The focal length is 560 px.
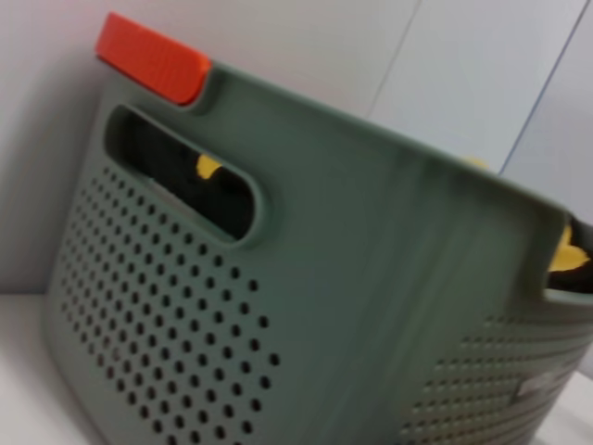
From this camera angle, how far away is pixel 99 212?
290 mm

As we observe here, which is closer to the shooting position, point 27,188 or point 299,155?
point 299,155

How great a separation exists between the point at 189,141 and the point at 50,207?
0.173 metres

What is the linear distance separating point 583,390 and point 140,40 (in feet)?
2.185

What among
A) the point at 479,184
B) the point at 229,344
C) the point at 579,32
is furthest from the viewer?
the point at 579,32

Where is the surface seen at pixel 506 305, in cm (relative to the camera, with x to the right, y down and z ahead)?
(8.9, 3.3, 23.4)

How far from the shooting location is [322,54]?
46.2cm

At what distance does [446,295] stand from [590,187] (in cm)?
68.8

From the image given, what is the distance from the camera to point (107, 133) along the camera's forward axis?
0.942 ft

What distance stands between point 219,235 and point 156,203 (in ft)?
0.147

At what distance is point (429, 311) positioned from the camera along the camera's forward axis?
19.3cm

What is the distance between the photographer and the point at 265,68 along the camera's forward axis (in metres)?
0.425

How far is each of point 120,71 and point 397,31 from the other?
12.91 inches

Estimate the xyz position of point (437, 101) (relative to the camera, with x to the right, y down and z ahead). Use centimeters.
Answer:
(16.1, -13.5, 61.8)

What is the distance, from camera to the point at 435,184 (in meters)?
0.172

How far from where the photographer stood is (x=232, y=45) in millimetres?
396

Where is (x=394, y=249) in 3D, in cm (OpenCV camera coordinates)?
(3.3, 0.8, 18.1)

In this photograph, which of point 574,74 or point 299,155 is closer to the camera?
point 299,155

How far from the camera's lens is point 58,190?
1.176 feet

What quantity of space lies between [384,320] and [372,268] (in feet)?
0.063

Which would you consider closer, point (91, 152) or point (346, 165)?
point (346, 165)

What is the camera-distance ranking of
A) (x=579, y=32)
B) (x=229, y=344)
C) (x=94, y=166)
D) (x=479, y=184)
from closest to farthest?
1. (x=479, y=184)
2. (x=229, y=344)
3. (x=94, y=166)
4. (x=579, y=32)

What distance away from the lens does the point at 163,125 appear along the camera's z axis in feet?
0.787
